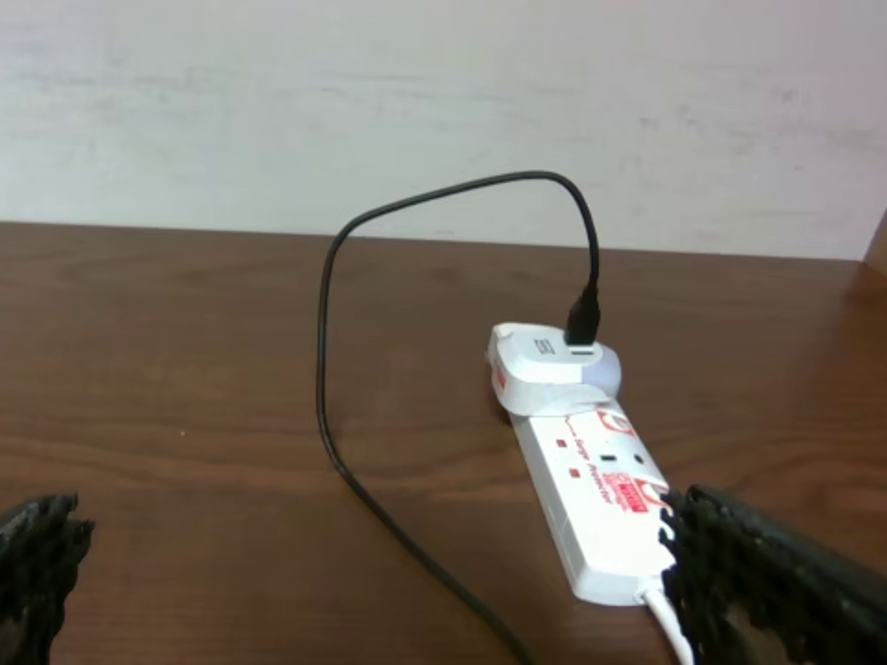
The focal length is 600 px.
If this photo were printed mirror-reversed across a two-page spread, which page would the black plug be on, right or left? Left
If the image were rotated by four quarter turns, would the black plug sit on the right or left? Right
